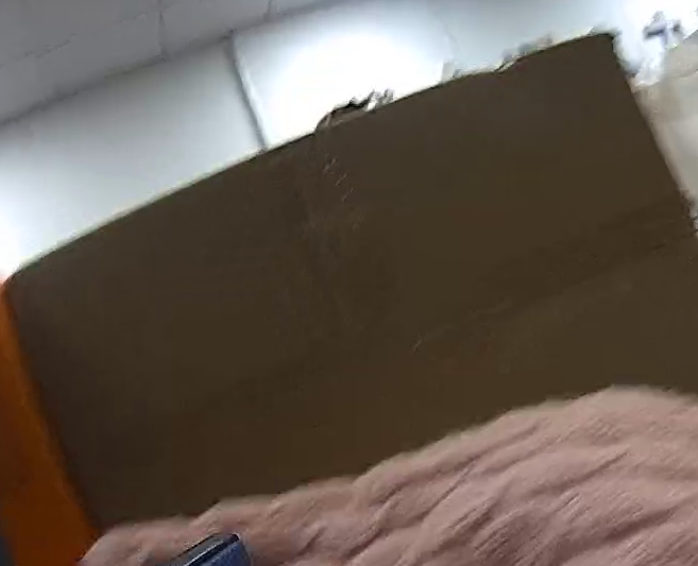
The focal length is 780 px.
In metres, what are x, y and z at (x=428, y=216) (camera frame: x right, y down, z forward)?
(0.046, -0.039, 0.462)

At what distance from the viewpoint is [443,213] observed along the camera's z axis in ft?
1.51

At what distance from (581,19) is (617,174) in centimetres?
436.1

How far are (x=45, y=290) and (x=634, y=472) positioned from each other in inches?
14.96

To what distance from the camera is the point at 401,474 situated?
24.5cm

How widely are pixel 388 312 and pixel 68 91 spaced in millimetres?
4138

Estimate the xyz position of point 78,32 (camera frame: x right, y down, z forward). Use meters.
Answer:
(-1.347, -1.214, 3.569)

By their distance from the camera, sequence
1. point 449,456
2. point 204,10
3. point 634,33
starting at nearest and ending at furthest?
point 449,456 < point 204,10 < point 634,33

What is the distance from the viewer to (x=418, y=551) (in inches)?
8.49

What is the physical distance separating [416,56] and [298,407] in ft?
13.37

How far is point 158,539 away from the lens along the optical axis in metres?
0.24

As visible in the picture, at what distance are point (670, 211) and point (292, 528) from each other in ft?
1.05

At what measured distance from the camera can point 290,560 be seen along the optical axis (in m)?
0.24

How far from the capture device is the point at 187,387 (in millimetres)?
460

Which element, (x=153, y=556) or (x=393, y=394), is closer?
(x=153, y=556)

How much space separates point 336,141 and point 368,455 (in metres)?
0.18

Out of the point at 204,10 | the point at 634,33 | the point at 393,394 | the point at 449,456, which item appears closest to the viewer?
the point at 449,456

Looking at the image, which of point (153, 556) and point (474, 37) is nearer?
point (153, 556)

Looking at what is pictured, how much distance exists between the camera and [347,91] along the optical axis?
4231 mm

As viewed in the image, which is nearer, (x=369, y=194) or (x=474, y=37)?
(x=369, y=194)

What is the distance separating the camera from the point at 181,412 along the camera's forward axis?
458mm

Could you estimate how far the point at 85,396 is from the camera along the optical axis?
45.9cm

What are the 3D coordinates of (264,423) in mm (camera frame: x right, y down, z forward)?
(-51, 80, 456)
